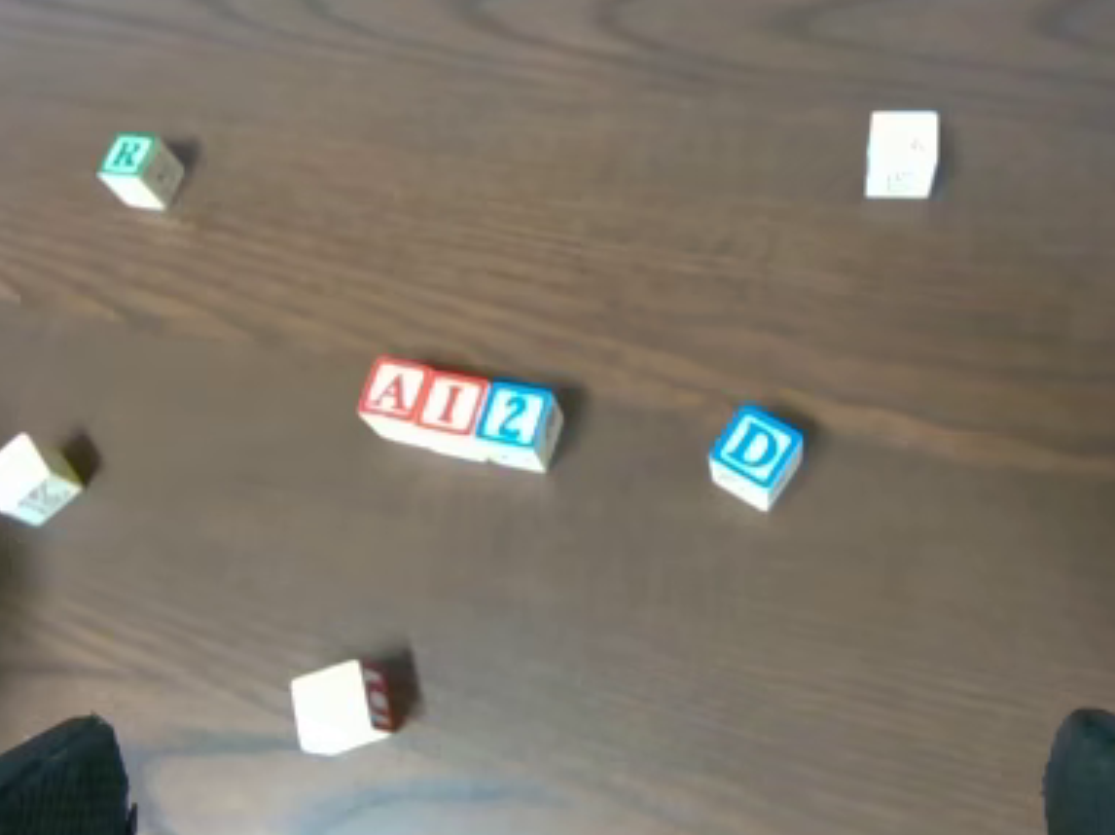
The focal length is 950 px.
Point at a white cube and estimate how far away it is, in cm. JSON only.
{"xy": [337, 696], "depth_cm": 39.9}
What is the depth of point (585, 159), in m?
0.516
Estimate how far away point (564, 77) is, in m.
0.541
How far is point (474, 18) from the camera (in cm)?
57.2
